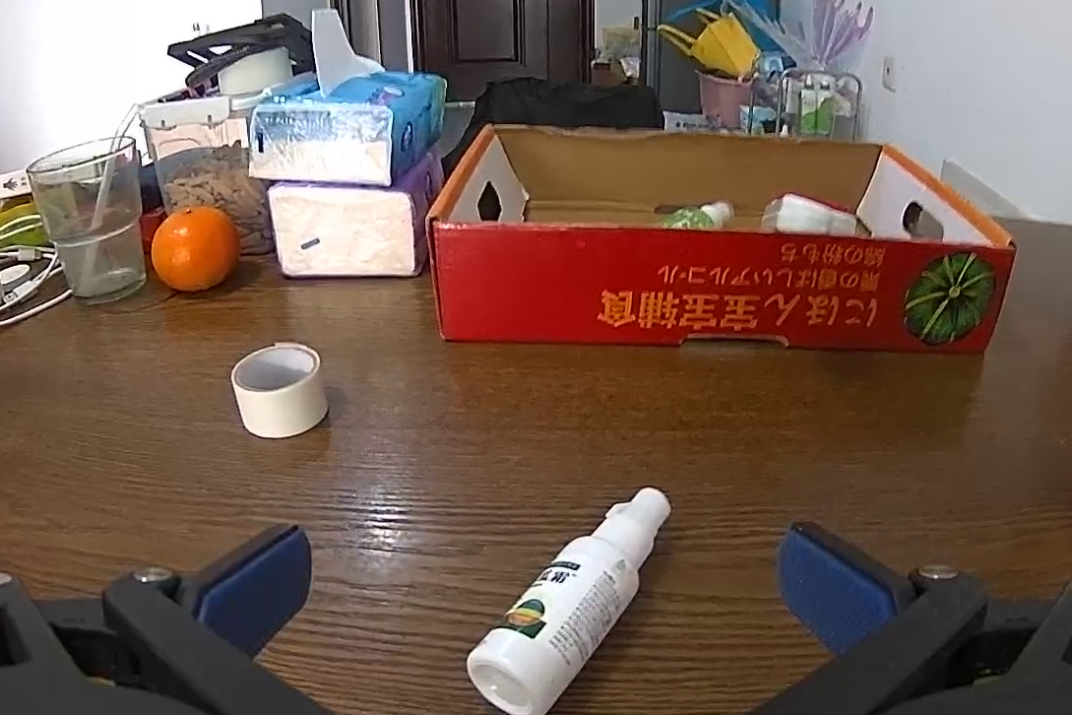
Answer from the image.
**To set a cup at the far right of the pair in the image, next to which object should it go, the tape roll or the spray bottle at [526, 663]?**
the spray bottle

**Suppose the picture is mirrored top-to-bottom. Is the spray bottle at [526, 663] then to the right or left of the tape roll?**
right

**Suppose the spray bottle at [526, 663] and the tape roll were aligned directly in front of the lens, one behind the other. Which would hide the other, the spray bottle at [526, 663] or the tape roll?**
the spray bottle

